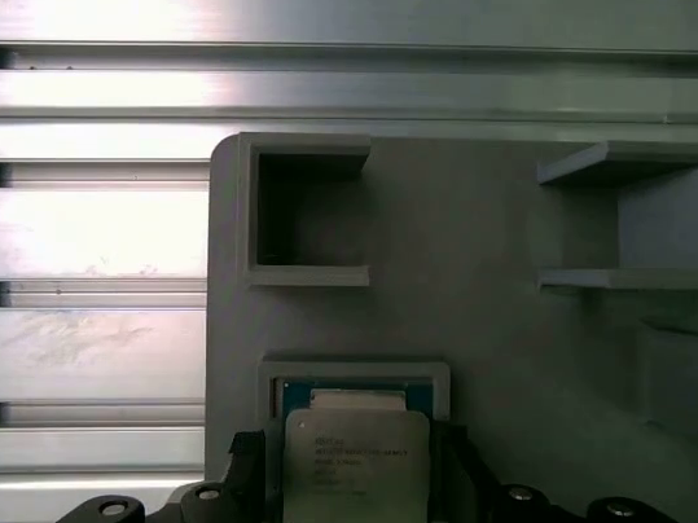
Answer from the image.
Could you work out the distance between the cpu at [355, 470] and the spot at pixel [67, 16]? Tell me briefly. The 3D distance between the cpu at [355, 470] and the spot at pixel [67, 16] comes to 17.4 centimetres.
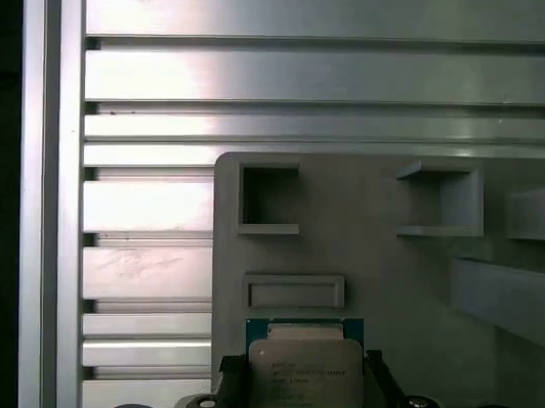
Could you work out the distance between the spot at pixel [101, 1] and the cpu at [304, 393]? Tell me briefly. The 3D distance between the spot at pixel [101, 1] and the cpu at [304, 393] comes to 24.9 centimetres.
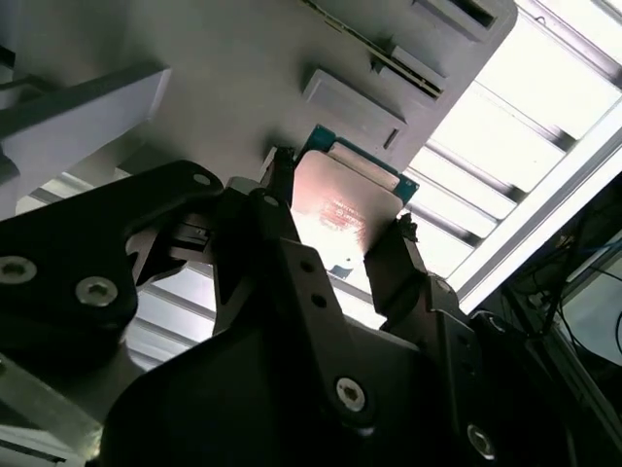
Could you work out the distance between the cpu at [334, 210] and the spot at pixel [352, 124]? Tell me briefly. The 3D distance between the cpu at [334, 210] and the spot at pixel [352, 124] comes to 8.3 centimetres.
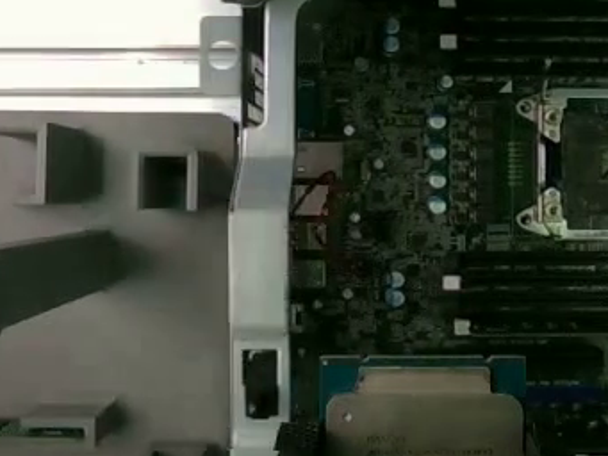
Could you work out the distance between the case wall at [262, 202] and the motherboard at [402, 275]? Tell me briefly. The 3D distance between the case wall at [262, 202] and the motherboard at [402, 275] comes to 15.3 centimetres.
